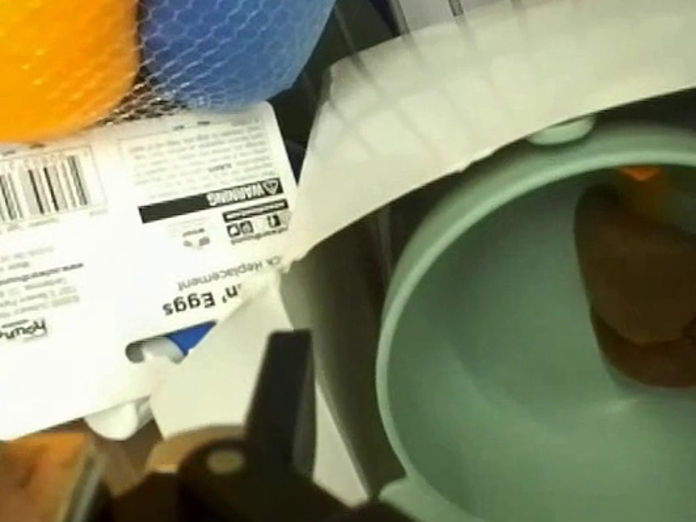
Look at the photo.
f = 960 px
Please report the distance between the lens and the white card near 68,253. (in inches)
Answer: Roughly 10.5 inches.
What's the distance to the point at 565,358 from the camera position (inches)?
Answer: Roughly 11.0 inches.
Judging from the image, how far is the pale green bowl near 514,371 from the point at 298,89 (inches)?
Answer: Roughly 4.7 inches.
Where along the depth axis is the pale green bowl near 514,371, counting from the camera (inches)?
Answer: Roughly 11.2 inches.
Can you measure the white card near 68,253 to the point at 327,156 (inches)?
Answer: Roughly 3.0 inches.
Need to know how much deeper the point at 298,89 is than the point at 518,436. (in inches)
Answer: Roughly 1.8 inches.
